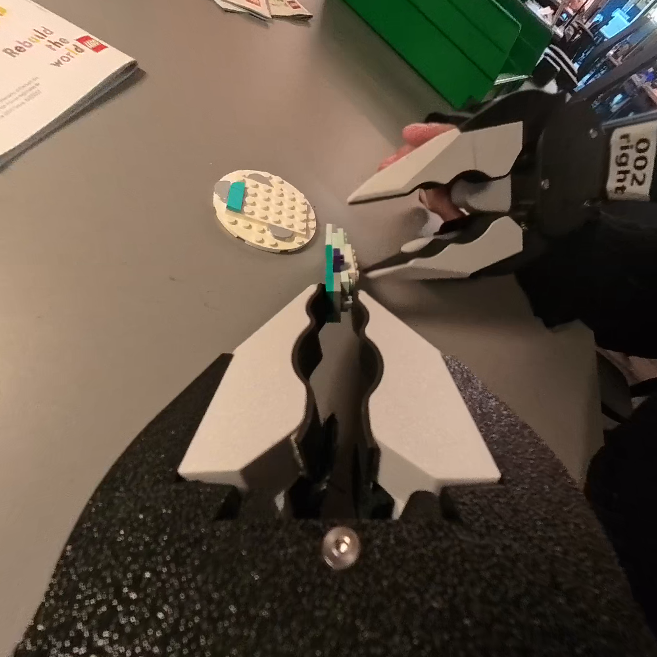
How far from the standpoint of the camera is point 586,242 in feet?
0.915

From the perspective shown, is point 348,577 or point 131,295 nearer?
point 348,577

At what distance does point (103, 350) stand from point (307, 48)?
0.371 m

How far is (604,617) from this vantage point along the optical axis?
4.5 centimetres

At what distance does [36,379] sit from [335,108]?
31.0cm

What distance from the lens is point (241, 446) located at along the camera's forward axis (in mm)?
70

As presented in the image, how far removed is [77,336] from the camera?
0.130 m

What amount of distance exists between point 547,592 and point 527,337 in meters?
0.253

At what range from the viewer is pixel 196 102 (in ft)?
0.732

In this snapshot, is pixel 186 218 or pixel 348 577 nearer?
pixel 348 577

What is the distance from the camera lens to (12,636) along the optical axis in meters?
0.091

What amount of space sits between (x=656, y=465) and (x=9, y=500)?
11.83 inches

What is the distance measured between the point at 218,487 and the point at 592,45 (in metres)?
4.889

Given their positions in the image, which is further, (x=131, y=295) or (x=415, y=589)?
(x=131, y=295)

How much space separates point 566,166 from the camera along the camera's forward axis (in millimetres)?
181

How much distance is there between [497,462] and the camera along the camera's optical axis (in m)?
0.065

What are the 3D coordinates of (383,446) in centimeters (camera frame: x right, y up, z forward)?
(1.2, -2.6, 6.9)

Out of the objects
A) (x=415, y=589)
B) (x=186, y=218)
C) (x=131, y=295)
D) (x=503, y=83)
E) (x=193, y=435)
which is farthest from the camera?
(x=503, y=83)

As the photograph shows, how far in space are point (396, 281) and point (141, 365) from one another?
161mm

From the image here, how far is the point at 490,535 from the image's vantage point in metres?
0.054

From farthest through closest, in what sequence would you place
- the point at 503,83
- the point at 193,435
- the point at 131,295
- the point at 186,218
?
the point at 503,83, the point at 186,218, the point at 131,295, the point at 193,435

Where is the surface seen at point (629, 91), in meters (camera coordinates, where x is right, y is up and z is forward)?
(3.541, 2.778, 3.620)

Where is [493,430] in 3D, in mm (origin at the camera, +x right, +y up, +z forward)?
(38, -23, 72)
